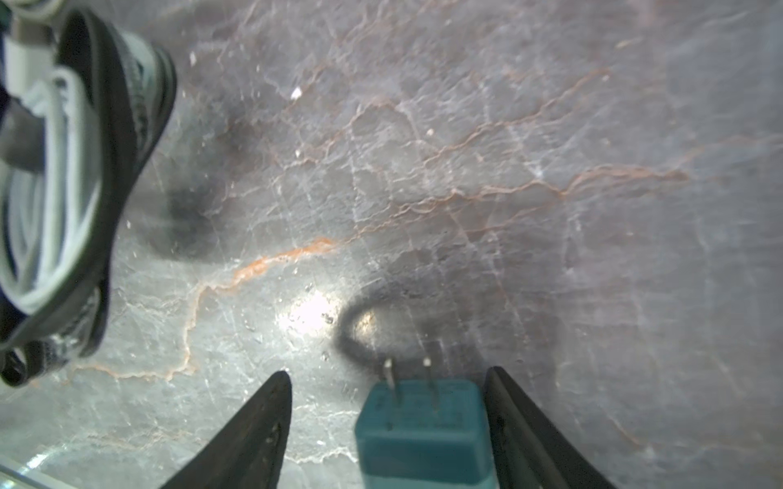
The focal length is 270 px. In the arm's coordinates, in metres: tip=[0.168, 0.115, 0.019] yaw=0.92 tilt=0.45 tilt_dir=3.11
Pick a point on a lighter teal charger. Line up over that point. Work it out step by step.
Lighter teal charger: pixel (422, 426)
Where the gripper would land: (396, 370)
Offset right in the picture ≈ 0.014 m
Offset up in the picture ≈ -0.003 m
Picture right, in the arm's axes = (cos(yaw), sin(yaw)) = (cos(0.92), sin(0.92)) = (0.606, 0.796)
Picture up, in the arm's axes = (-sin(yaw), cos(yaw)) = (-0.796, 0.606)
Move = offset right × picture right + offset up × picture up = 0.014 × (0.606, 0.796) + (-0.003) × (-0.796, 0.606) = (0.011, 0.009) m
Goal = tip + move = (0.168, 0.115) + (0.011, 0.009) = (0.179, 0.124) m
Length of the move = √(0.011² + 0.009²) = 0.014 m
Lined up before the move (within 0.02 m)? 0.014 < 0.02, so yes
